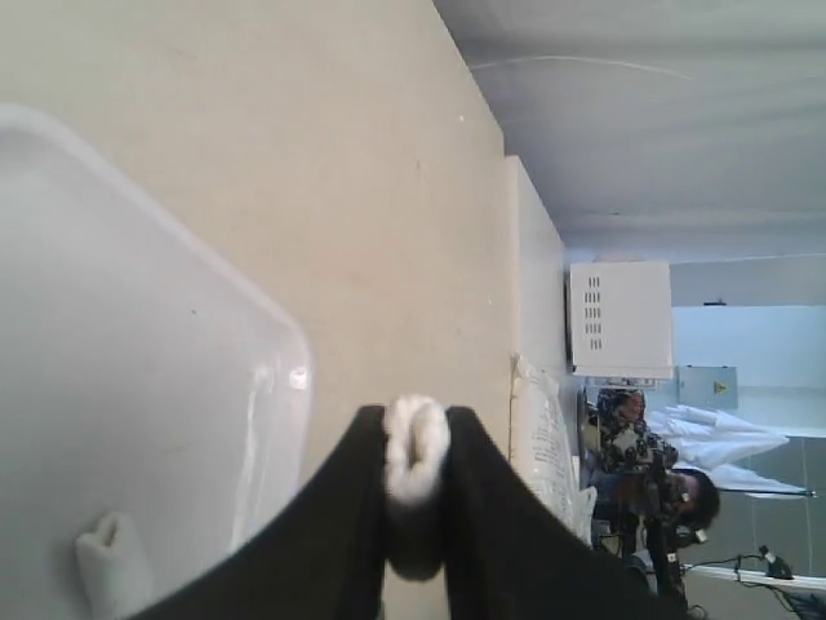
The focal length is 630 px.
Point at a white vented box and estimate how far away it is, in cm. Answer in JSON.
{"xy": [617, 300], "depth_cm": 159.4}
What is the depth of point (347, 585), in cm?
6.4
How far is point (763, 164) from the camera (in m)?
1.384
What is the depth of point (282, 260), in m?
0.312
